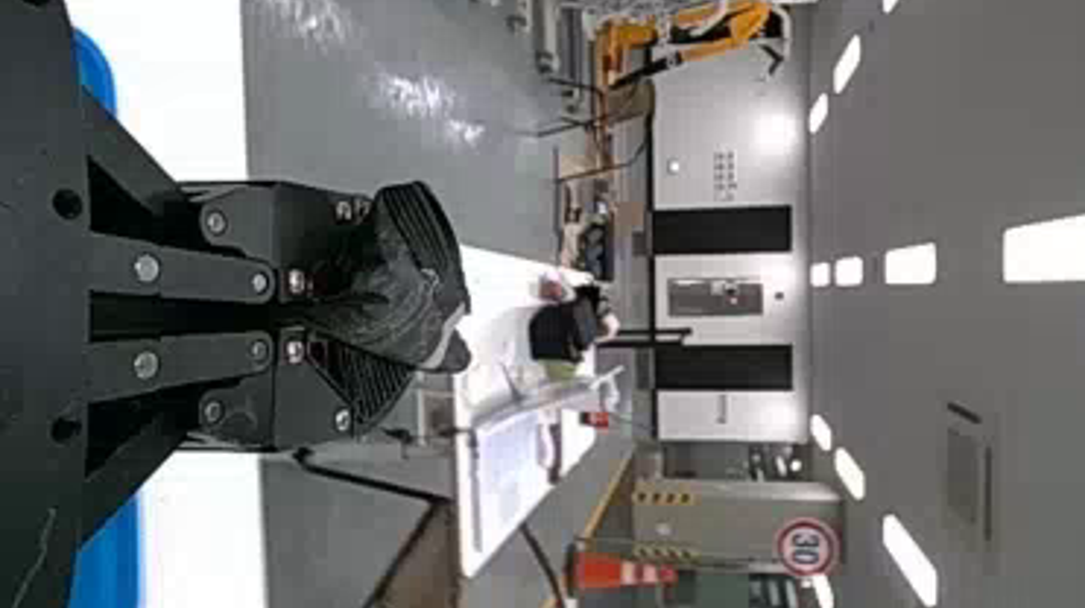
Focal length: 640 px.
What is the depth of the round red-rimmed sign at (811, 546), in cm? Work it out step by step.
Real size: about 47.5 cm
Opposite edges: (776, 546), (837, 546)
Size in pixels = 837 - 776 = 61 px
Depth = focal length * real size / size in pixels = 640 * 47.5 / 61 = 498.4 cm
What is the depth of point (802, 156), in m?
8.233
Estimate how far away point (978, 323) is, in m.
3.729
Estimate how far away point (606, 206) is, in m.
5.829
